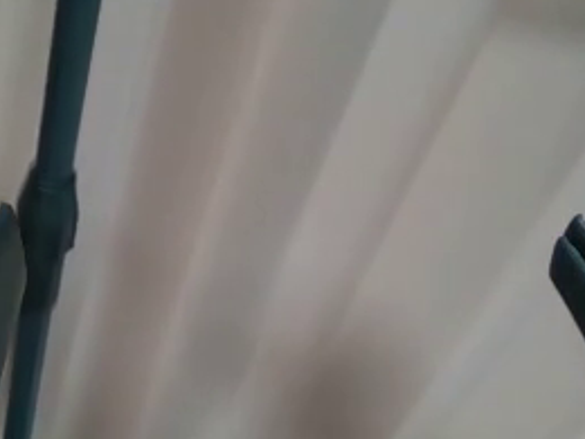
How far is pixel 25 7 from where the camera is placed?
1.666ft

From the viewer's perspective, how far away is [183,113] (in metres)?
0.572

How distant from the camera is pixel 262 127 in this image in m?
0.589

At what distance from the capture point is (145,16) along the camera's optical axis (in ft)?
1.701

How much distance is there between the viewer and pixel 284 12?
1.720ft

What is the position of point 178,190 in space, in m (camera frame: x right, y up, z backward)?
(-0.099, 0.024, -0.623)

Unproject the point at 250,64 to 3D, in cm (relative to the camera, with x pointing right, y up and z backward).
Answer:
(-3.2, 11.4, -54.8)

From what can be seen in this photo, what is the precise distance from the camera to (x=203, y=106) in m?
0.571

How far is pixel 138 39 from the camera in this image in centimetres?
53.0

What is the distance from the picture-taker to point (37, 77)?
1.782 ft

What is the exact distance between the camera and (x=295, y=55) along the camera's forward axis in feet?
1.807
